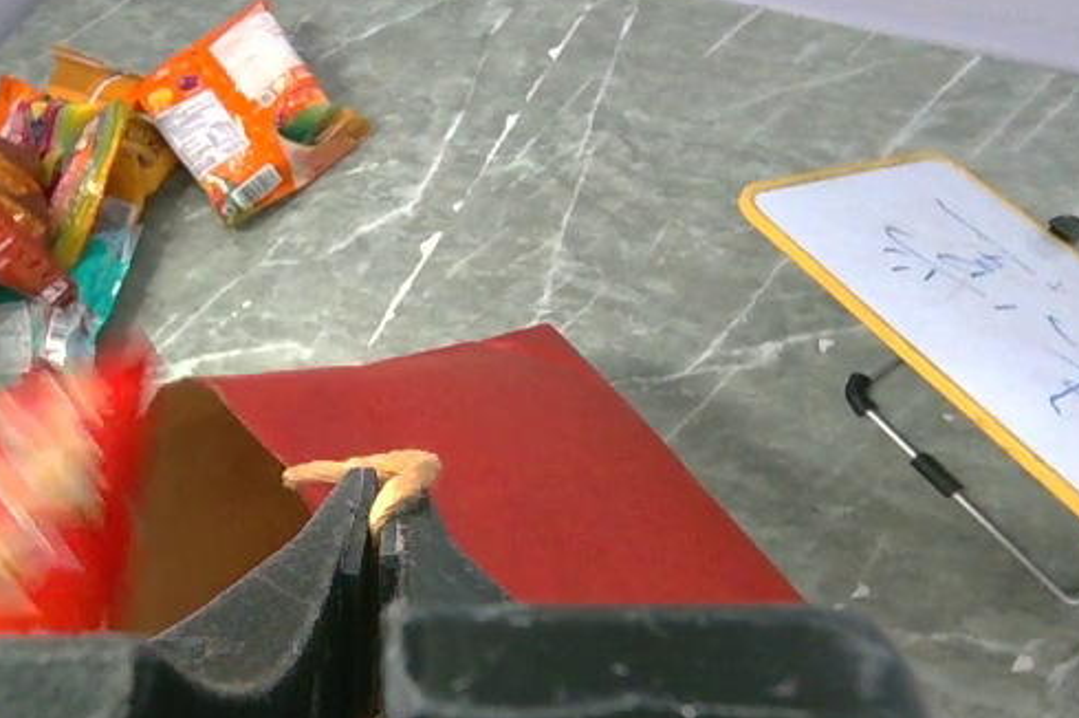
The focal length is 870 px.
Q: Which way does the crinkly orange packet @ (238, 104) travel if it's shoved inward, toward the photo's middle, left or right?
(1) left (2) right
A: 2
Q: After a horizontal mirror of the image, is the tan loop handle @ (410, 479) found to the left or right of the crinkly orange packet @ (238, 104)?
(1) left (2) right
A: 1
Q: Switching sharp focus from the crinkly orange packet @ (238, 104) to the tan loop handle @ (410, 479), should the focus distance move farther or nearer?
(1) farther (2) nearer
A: 2
